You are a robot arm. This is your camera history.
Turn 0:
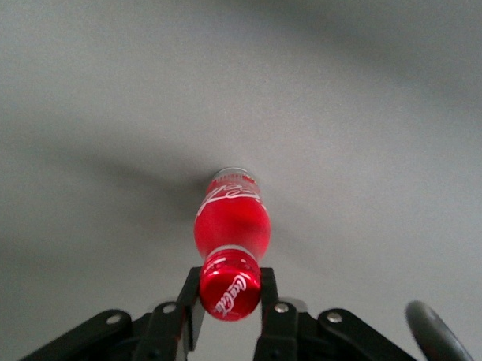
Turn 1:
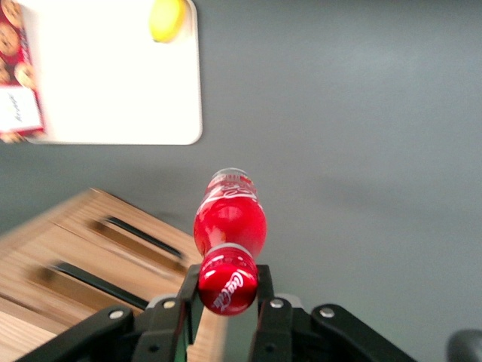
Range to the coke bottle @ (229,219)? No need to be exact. 18cm.
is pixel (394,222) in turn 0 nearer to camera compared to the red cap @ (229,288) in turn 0 Nope.
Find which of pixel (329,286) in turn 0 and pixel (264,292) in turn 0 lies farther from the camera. Pixel (329,286) in turn 0.
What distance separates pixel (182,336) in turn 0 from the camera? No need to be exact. 11cm.
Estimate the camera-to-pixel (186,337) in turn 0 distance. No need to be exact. 11cm.
